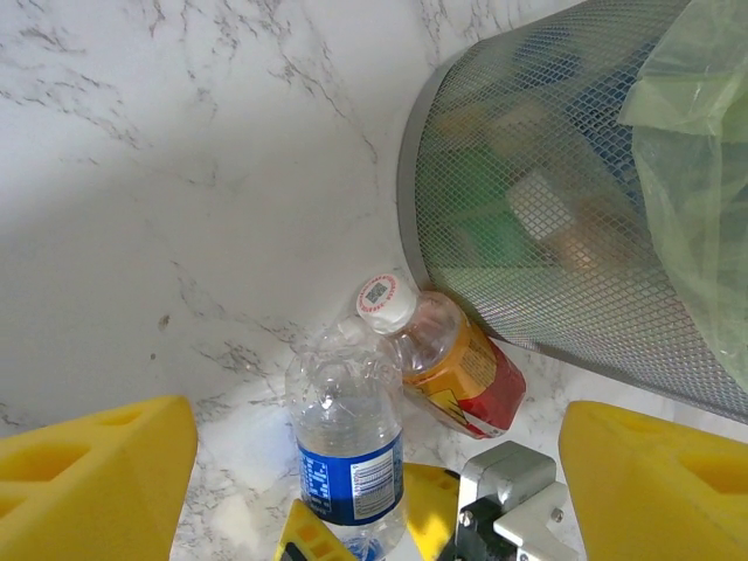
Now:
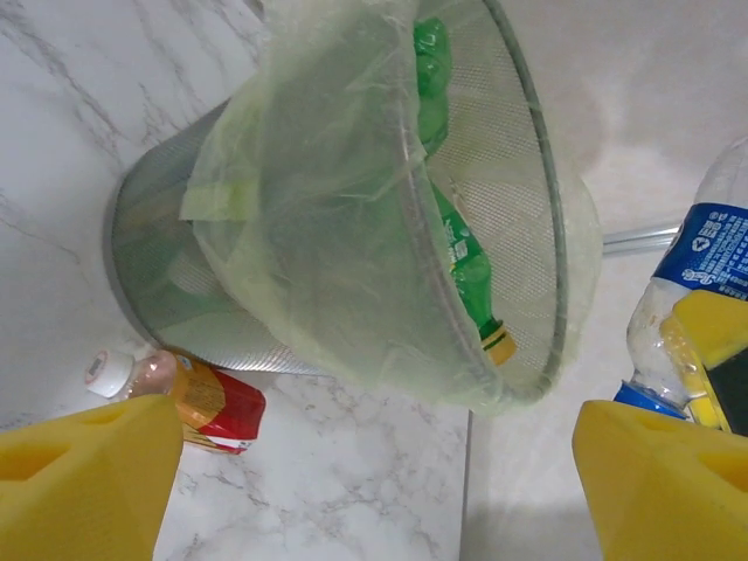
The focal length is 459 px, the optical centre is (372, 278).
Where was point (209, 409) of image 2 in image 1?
[479, 381]
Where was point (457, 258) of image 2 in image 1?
out of view
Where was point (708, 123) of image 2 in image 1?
out of view
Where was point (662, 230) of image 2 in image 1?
out of view
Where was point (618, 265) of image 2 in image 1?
out of view
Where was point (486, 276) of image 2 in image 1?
out of view
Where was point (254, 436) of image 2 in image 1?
[507, 426]
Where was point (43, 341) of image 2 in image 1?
[325, 245]
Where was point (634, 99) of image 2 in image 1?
out of view
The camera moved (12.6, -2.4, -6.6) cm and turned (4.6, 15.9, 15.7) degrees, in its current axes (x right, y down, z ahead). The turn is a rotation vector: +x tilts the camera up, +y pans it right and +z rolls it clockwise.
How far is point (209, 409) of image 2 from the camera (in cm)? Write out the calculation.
In image 1: (479, 381)
Lens distortion: small
Corrected for the turn = (479, 381) rotated by (-4.6, -15.9, -15.7) degrees = (380, 401)
Shift in x = 380 - 209 = 171 px
Pixels from centre = 380 - 372 = 8 px
Depth = (focal length * move right - pixels from centre * move ahead) / shift = (459 * 12.6 - 8 * (-6.6)) / 171 = (5783.4 - (-52.8)) / 171 = 5836.2 / 171 = 34.1 cm
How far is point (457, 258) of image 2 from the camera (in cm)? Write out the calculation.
In image 1: out of view, so can't triangulate
Estimated depth ≈ 26.8 cm
